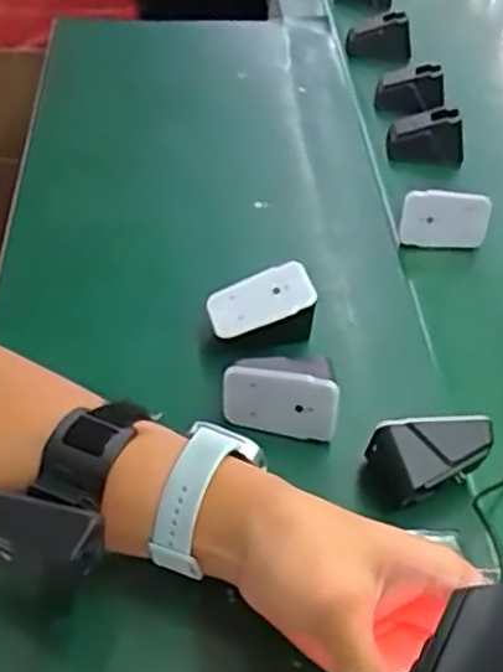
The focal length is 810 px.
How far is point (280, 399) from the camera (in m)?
0.47
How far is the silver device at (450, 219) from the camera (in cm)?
62.9
